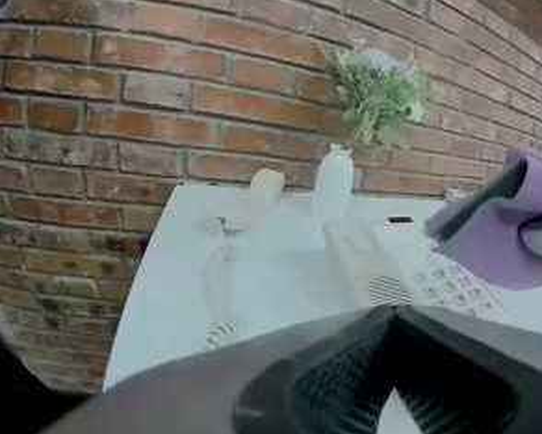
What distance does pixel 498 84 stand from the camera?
20.72 inches

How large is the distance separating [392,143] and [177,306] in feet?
1.327

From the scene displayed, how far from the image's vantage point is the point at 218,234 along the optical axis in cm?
40.9

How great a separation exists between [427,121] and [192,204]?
530 millimetres

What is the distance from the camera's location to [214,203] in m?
0.500

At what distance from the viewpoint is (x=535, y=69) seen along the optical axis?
1.675 feet

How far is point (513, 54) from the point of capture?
0.487 m

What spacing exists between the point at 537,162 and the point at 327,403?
0.182 meters

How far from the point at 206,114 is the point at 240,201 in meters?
0.166

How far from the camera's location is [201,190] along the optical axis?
21.22 inches

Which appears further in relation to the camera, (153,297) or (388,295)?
(153,297)

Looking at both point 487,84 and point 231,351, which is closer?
point 231,351

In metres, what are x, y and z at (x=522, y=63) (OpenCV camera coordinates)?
(0.686, -0.439, 0.500)

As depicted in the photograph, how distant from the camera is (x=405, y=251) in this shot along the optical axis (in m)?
0.293

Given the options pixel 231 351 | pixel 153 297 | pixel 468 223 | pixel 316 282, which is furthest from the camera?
pixel 316 282

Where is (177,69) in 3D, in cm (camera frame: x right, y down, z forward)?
(-17.5, -24.1, 46.7)

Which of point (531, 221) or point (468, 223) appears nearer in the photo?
point (531, 221)

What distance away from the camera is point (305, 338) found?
0.296ft

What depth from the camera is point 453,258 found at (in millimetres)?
200

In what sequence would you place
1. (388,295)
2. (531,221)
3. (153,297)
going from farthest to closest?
1. (153,297)
2. (388,295)
3. (531,221)

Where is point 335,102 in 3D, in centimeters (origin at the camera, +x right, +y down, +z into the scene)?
(11.6, -22.5, 51.8)

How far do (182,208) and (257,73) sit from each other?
262 millimetres

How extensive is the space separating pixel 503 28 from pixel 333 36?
502mm
